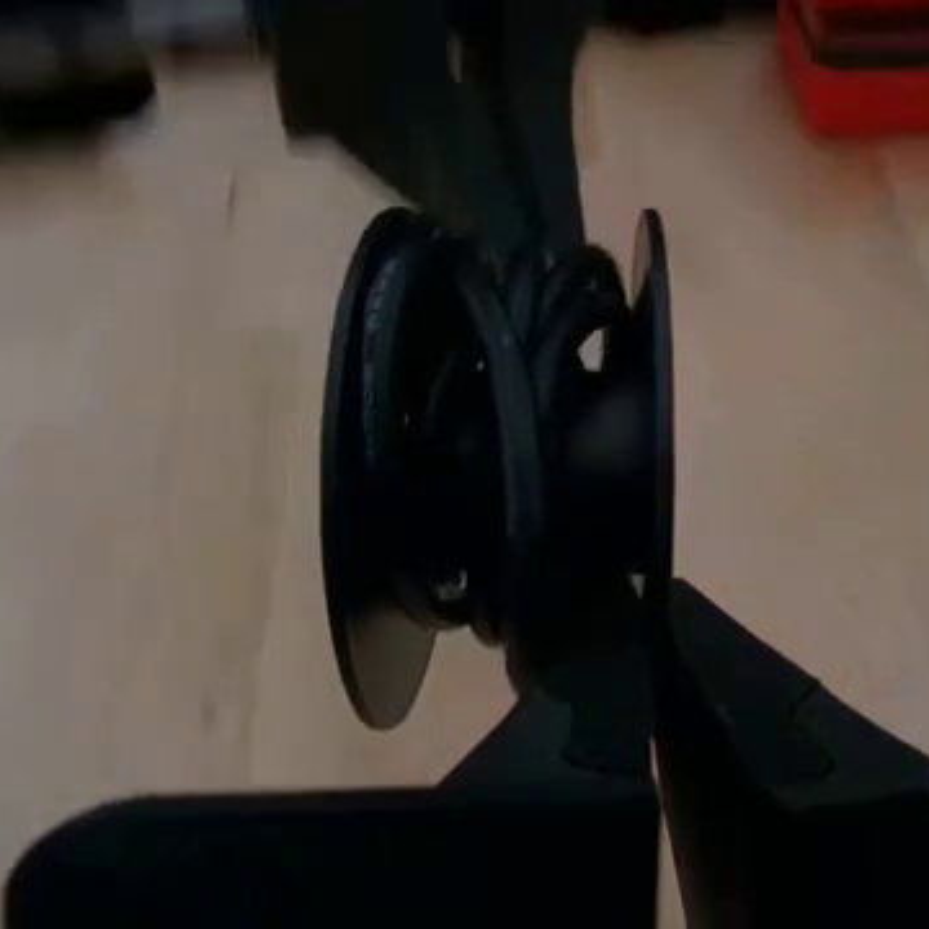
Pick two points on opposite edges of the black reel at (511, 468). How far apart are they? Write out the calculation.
Physical size ≈ 4.1 cm
Edges: (323, 468), (672, 468)
Size in pixels = 672 - 323 = 349 px
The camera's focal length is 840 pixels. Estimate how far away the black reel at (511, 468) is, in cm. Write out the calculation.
Distance from the camera = focal length * physical size / size in pixels = 840 * 4.1 / 349 = 9.9 cm
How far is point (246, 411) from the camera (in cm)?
32.4
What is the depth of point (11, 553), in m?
0.29
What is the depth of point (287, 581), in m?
0.29
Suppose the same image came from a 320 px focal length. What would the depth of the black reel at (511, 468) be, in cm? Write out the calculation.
Distance from the camera = focal length * physical size / size in pixels = 320 * 4.1 / 349 = 3.8 cm
